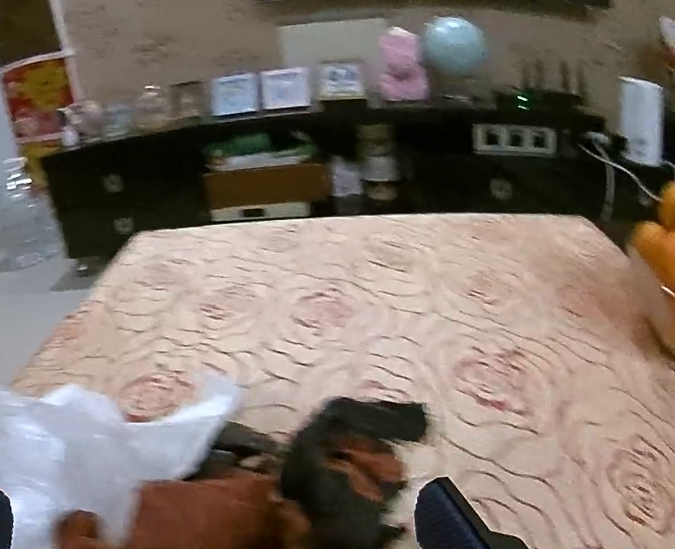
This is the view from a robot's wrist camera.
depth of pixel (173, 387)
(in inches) 14 inches.
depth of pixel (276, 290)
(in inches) 20 inches.
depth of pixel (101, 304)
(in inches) 20 inches.
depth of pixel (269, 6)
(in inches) 62 inches.
